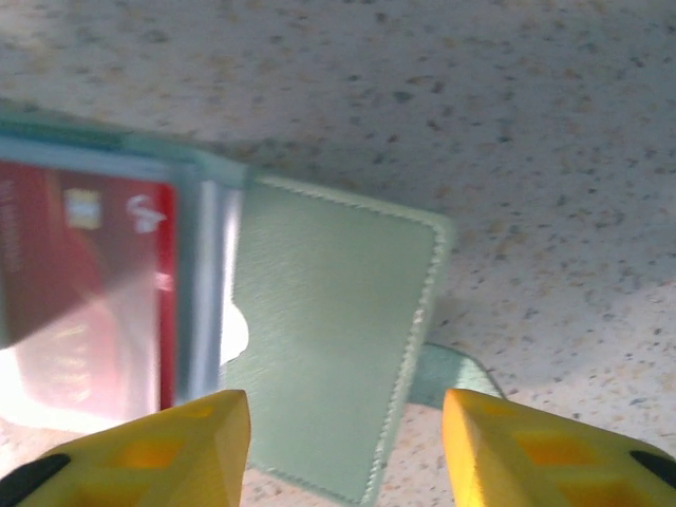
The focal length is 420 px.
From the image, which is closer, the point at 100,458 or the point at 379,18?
the point at 100,458

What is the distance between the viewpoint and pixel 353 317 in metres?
0.140

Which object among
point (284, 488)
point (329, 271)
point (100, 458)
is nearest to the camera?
point (100, 458)

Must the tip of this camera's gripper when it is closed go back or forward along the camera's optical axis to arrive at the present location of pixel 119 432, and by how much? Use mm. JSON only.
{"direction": "back", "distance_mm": 23}

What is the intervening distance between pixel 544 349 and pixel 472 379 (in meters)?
0.026

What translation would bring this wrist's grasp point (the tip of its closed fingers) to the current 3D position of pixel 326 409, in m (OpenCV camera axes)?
(-0.006, 0.021, 0.059)

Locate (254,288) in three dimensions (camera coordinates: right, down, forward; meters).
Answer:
(-0.028, 0.010, 0.138)

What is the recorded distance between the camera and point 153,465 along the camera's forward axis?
72 mm

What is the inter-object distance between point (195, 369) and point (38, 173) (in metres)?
0.076

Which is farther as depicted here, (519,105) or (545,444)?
(519,105)

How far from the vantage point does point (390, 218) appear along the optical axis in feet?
0.421

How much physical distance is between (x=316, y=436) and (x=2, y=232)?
0.404 ft

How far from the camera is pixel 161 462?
0.235ft

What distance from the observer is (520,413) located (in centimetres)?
7.5

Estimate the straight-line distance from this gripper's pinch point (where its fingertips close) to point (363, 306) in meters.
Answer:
0.049

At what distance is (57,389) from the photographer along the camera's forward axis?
13.7cm

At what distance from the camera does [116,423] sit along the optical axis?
0.462 ft

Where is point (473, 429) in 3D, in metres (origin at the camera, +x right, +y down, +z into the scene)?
(0.024, 0.030, 0.073)

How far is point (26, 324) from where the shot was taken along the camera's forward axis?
130 mm

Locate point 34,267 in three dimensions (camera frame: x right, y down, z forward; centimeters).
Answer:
(-9.2, 0.3, 12.4)

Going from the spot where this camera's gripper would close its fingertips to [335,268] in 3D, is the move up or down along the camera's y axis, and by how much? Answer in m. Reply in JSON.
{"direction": "up", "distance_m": 0.031}

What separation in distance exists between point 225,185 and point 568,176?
0.339 ft

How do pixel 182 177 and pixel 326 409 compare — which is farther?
pixel 326 409

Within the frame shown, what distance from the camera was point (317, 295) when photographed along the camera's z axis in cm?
13.8

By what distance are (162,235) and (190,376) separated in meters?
0.053

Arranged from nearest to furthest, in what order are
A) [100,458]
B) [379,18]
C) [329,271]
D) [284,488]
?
[100,458], [379,18], [329,271], [284,488]

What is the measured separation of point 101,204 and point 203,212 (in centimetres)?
2.8
